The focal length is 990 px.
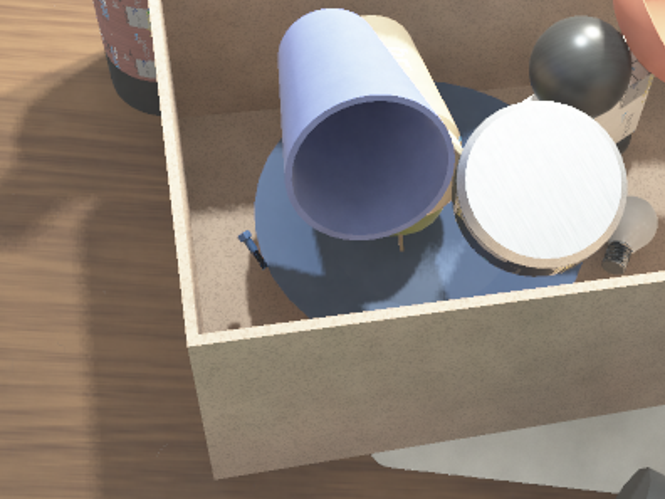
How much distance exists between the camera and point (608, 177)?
1.565ft

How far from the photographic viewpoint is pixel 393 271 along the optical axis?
61.5 centimetres

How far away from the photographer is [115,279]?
64.9 cm

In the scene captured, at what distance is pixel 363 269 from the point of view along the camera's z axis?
61.6 centimetres

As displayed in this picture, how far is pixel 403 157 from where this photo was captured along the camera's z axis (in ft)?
1.573

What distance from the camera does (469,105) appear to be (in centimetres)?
66.5

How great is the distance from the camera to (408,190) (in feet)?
1.531

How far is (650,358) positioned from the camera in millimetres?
529

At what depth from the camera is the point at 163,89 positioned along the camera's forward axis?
0.452 meters
